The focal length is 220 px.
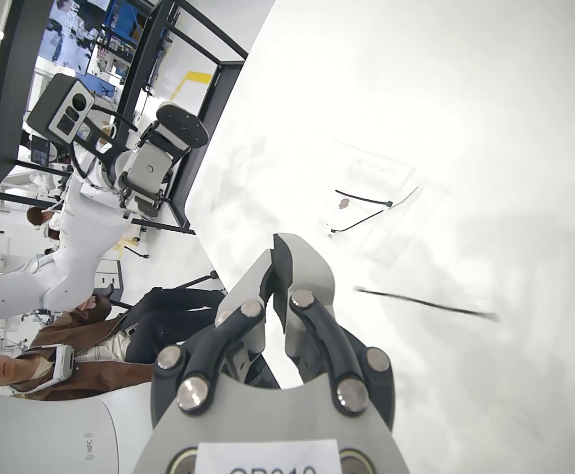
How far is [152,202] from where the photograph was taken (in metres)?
0.255

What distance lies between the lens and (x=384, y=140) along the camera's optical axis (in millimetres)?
238

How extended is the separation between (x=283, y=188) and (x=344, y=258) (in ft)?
0.477

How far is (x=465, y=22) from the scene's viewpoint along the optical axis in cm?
19.2

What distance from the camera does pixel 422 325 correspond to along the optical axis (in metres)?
0.191

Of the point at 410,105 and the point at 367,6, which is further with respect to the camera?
the point at 367,6

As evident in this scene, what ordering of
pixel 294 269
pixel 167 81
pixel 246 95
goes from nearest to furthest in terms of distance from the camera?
pixel 294 269 < pixel 246 95 < pixel 167 81

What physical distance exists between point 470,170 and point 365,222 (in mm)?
105

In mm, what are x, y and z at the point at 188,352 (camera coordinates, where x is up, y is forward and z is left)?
(-39, 71, 31)

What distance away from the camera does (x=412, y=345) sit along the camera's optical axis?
0.194 m

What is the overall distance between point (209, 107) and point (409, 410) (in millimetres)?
1153

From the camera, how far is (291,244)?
0.103m

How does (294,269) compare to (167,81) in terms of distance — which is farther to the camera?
(167,81)

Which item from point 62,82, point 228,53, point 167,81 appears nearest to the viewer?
point 62,82

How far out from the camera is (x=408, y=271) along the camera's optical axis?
20.5cm

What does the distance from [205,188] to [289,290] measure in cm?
47.0

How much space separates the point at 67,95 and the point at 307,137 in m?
0.280

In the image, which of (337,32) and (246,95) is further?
(246,95)

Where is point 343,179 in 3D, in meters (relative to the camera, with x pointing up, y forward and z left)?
(0.068, 0.266, -0.077)

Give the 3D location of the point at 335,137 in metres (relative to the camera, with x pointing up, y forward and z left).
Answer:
(0.128, 0.283, -0.072)

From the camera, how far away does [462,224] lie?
18.1 centimetres

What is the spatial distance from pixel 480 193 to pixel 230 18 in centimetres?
254.7

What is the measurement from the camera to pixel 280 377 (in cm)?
28.9
